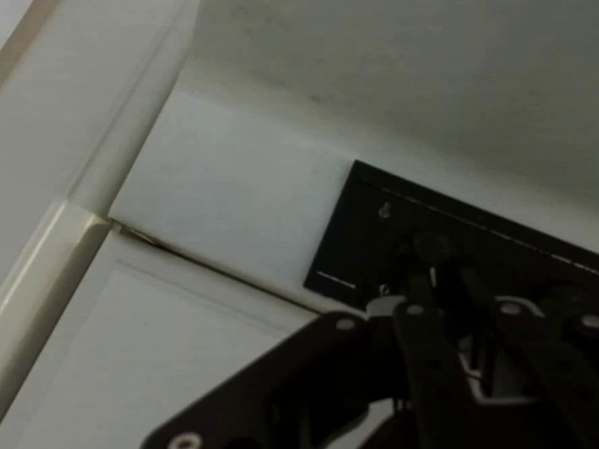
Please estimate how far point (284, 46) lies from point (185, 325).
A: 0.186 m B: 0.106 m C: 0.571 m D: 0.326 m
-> B
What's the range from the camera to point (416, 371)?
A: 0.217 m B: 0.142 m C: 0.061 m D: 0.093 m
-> D
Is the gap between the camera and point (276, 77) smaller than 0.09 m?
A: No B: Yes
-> A
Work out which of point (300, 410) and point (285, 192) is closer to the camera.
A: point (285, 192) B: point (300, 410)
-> B
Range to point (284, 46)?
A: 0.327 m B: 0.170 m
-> B
